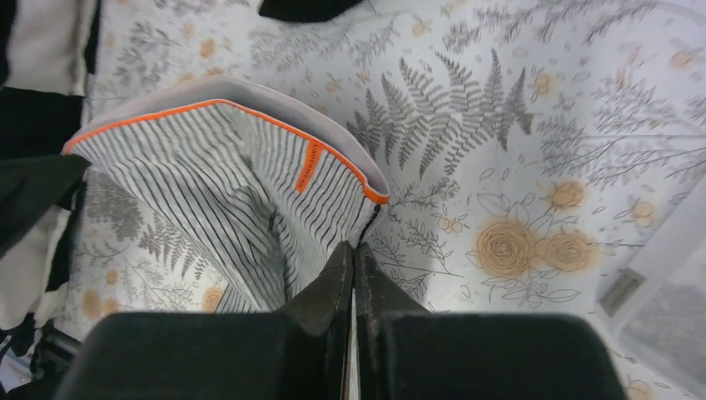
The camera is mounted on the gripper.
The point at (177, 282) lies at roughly 40 centimeters from the camera.
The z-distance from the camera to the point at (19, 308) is 43 centimeters.
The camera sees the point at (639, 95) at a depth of 23 centimeters.
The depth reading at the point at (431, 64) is 29 centimeters.
